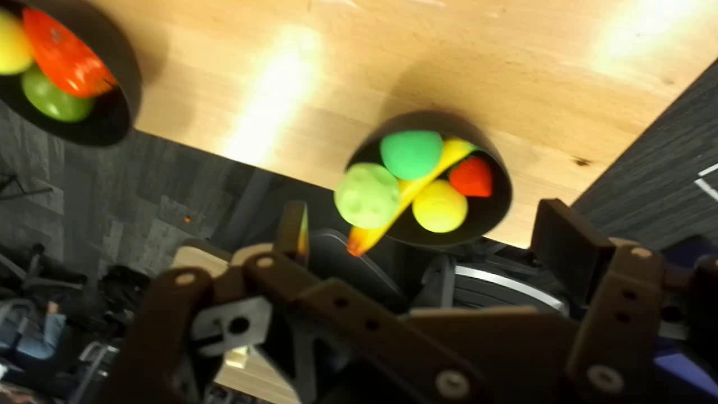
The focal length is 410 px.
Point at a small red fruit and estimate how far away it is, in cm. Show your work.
Location: (472, 177)
Edge pixels: (448, 177), (492, 177)
Apparent span = 492 − 448 = 44 px
True span ≈ 4.5 cm
Depth = focal length × true span / apparent span = 410 × 4.5 / 44 = 41.9 cm
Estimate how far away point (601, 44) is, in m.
0.334
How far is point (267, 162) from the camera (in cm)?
51.7
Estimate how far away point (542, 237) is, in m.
0.156
